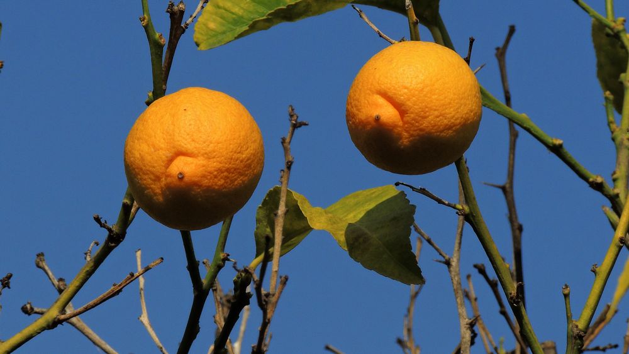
The true width of the green stem at pixel <553, 148> is 0.007 metres.
The distance from the camera to the ripe lemon at pixel <194, 158> is 0.480 metres.
Measured across, the ripe lemon at pixel <194, 158> comes to 0.064 metres.
From the green leaf at pixel <350, 228> to the citrus tree branch at pixel <108, 293> it is 0.125 metres.
